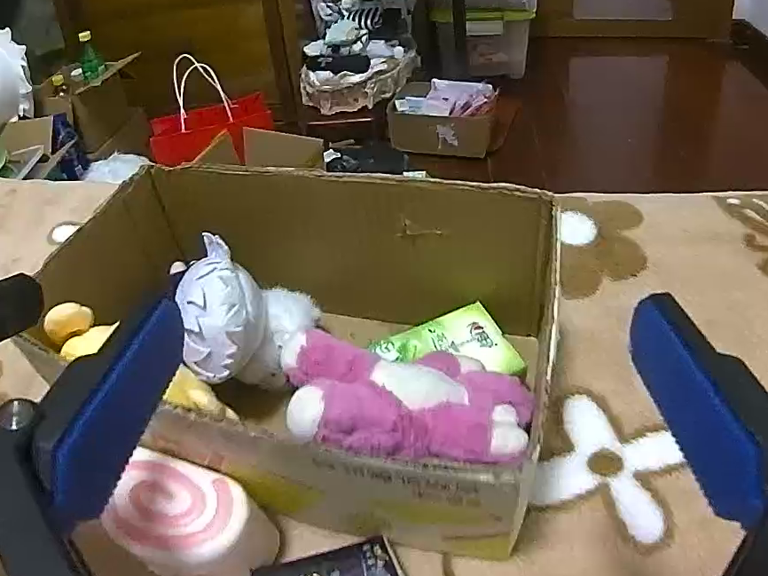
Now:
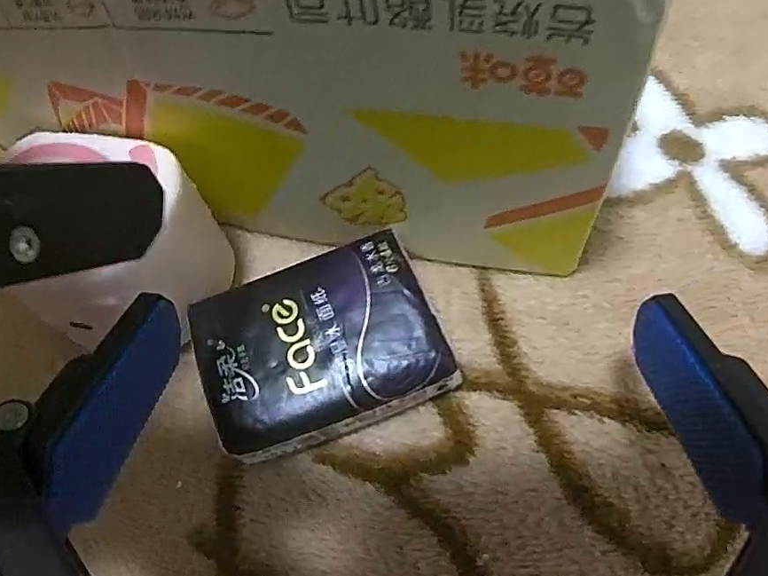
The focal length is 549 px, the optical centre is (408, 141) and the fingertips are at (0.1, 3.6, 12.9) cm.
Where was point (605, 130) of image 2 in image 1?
[500, 517]
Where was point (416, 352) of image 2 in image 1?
out of view
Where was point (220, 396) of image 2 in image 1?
out of view
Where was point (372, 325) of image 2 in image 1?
out of view
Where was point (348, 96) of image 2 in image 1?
[348, 490]
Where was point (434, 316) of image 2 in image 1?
out of view
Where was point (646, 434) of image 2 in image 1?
out of view
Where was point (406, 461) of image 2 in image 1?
out of view
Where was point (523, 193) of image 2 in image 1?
[462, 531]
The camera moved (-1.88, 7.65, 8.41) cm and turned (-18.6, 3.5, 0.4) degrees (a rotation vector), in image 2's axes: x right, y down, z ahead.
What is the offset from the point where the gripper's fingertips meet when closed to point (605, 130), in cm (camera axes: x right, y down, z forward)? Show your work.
Match in image 1: (500, 517)
Lens distortion: too large to triangulate
Depth by eye ≈ 10.9 cm
Right of the camera ≈ 4.1 cm
Down from the camera ≈ -0.2 cm
Offset = (right, down, depth) - fingertips = (4.1, -0.2, 10.9) - (0.1, 3.6, 12.9) = (4.0, -3.8, -2.0) cm
Between the fingers? no
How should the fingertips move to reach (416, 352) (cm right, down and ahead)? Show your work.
Match in image 1: out of view, so can't triangulate
Depth by eye ≈ 12.7 cm
Right of the camera ≈ 0.2 cm
Down from the camera ≈ 5.2 cm
Offset = (right, down, depth) - fingertips = (0.2, 5.2, 12.7) - (0.1, 3.6, 12.9) = (0.1, 1.6, -0.2) cm
Between the fingers? maybe
